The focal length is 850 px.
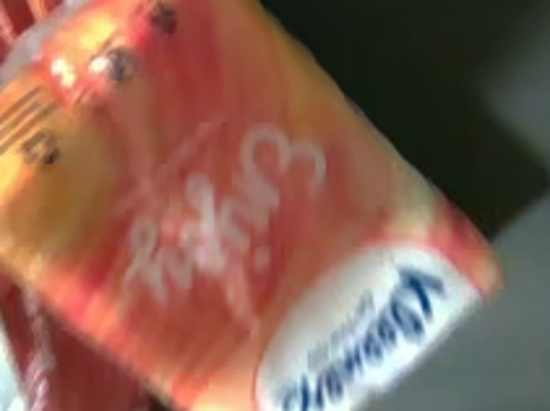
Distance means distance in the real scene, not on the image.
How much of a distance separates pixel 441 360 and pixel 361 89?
0.056 m

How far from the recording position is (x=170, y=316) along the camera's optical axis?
117 millimetres

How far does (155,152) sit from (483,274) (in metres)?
0.051

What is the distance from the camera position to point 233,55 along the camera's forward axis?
11.1 centimetres

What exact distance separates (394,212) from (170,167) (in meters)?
0.032

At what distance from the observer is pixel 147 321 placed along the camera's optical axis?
4.57 inches

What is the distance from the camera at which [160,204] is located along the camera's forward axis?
112mm

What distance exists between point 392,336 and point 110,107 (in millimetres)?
52

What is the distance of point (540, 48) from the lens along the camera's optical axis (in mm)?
135

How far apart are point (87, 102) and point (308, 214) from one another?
33mm

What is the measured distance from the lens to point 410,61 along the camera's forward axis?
13.7 cm

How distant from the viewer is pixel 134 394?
0.152 meters

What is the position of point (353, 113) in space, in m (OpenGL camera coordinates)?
(0.011, 0.013, -0.120)

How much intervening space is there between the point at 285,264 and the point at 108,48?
0.038 metres

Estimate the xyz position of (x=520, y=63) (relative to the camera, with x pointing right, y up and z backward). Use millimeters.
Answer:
(39, 23, -136)

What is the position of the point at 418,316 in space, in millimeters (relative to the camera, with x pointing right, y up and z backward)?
(20, -16, -125)

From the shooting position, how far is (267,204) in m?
0.115

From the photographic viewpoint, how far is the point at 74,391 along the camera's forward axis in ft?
0.473
